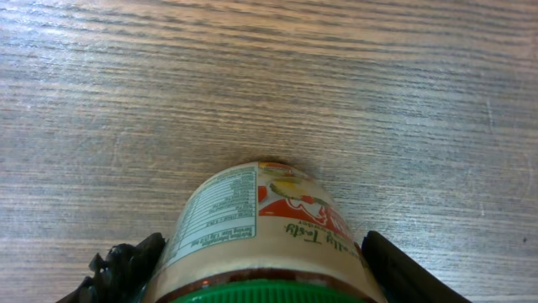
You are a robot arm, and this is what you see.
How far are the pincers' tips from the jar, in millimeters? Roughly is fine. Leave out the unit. 35
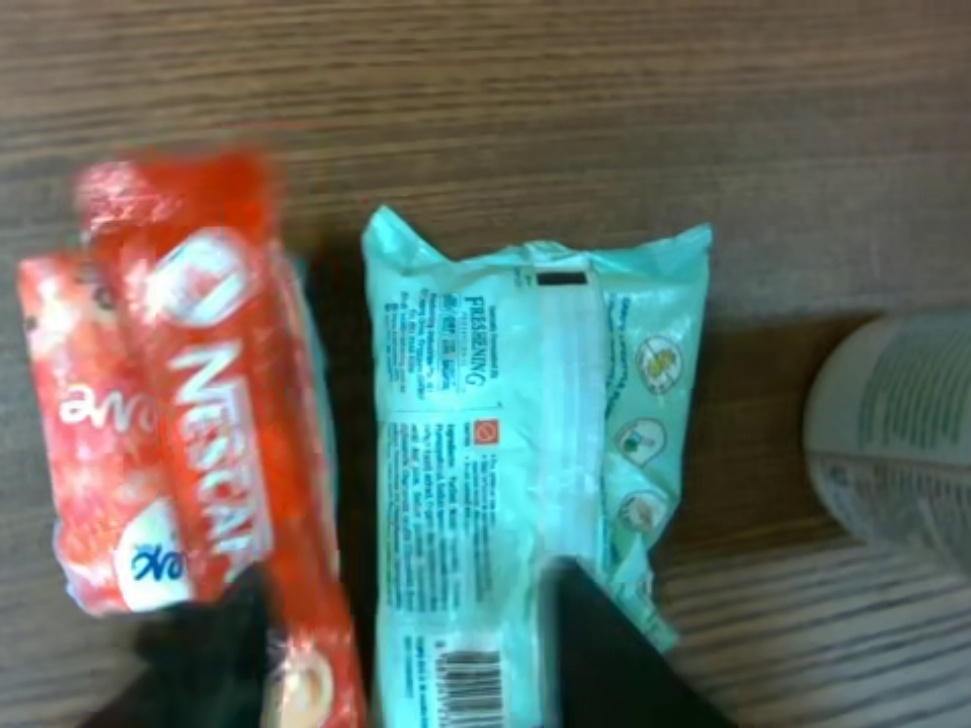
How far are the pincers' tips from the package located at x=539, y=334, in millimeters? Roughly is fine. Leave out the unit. 64
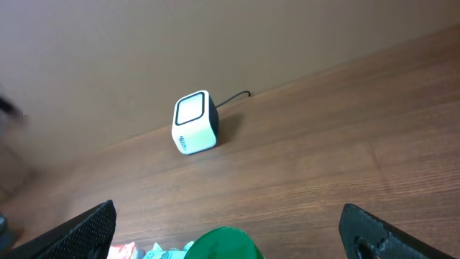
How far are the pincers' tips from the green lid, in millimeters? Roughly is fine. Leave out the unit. 110
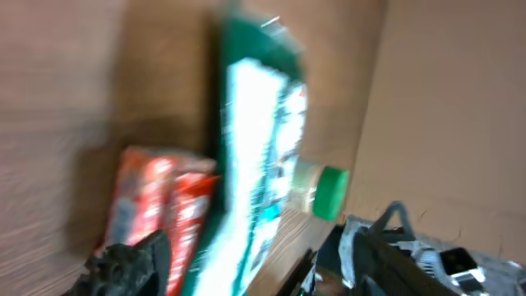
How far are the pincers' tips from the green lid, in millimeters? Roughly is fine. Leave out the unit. 221
